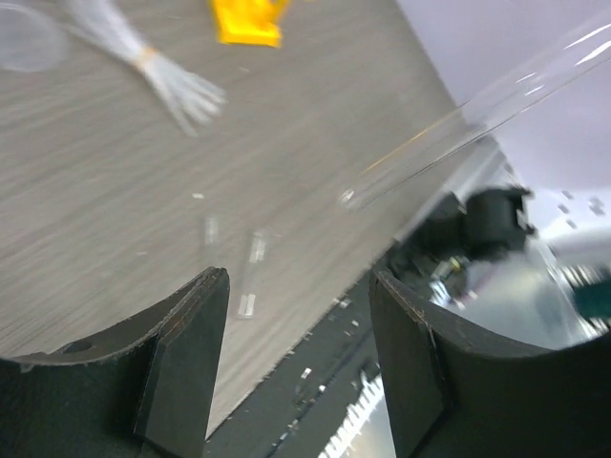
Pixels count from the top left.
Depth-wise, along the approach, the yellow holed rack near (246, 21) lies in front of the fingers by 15.6 in.
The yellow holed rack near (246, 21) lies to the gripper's left.
